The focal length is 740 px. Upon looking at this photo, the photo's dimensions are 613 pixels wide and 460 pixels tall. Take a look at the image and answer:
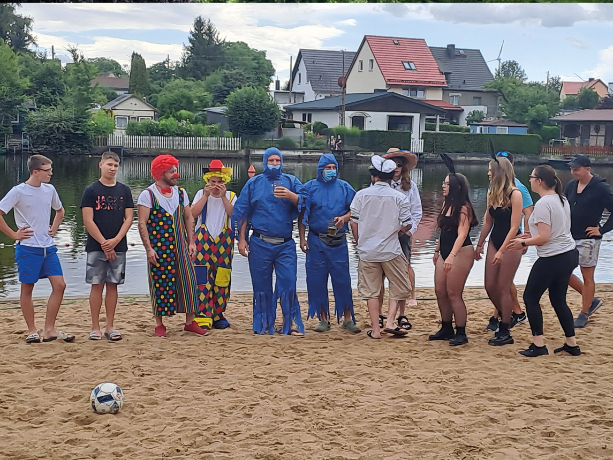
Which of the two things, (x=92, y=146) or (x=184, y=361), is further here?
(x=92, y=146)

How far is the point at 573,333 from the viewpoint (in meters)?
6.73

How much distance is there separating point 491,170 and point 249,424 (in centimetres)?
349

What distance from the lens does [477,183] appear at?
106ft

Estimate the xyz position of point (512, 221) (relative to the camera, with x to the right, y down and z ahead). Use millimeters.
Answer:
(1916, -75, 6938)

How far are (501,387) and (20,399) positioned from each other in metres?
3.62

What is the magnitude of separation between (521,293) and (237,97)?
3977 cm

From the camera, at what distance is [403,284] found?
24.0 ft

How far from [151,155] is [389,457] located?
4310 centimetres

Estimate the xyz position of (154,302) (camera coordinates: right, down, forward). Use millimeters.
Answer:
(-1465, 704, 7199)

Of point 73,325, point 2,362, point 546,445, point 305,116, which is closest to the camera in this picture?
point 546,445

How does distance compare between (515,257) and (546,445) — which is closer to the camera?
(546,445)

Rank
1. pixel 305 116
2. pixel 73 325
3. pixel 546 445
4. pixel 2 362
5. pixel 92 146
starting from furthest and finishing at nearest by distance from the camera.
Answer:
1. pixel 305 116
2. pixel 92 146
3. pixel 73 325
4. pixel 2 362
5. pixel 546 445

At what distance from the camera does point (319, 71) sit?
69.8 m

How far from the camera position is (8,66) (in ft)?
152

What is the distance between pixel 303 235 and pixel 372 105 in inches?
1785

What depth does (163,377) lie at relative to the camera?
5961 mm

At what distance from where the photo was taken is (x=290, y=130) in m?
50.5

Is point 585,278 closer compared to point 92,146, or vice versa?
point 585,278

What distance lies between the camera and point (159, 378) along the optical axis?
5926 mm

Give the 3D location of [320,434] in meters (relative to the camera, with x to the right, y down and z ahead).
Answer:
(0.09, 1.33, 4.82)

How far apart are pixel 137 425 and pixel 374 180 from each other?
343 cm

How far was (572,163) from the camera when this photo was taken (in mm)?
7809
